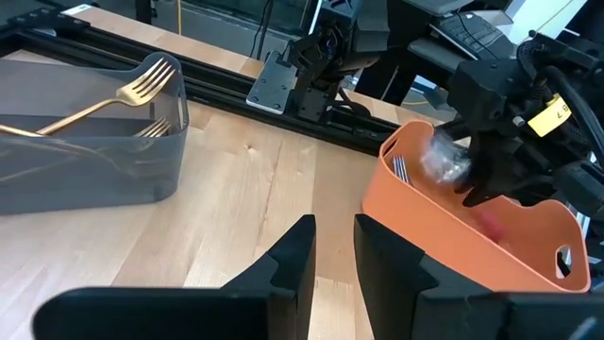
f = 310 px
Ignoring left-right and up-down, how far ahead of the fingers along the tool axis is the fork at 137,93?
Around 0.208 metres to go.
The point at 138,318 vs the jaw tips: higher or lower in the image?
In the image, the point at 138,318 appears lower than the jaw tips.
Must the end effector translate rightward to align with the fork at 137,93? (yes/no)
no
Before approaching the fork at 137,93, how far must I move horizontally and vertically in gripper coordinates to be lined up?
It's 0.174 metres left and 0.028 metres up in the gripper's frame.
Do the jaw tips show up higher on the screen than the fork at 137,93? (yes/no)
No.
